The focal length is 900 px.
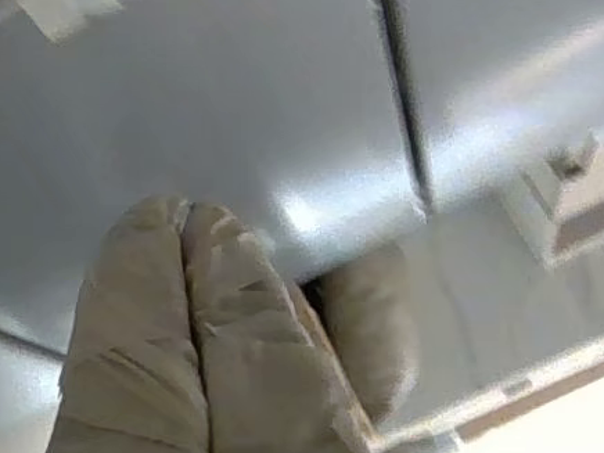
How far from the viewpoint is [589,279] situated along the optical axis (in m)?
2.531

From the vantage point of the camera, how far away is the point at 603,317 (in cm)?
250.8

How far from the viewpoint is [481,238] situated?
2535mm

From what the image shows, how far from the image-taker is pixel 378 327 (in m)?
1.815

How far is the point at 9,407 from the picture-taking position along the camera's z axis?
0.771 metres

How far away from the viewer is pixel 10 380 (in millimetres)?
716
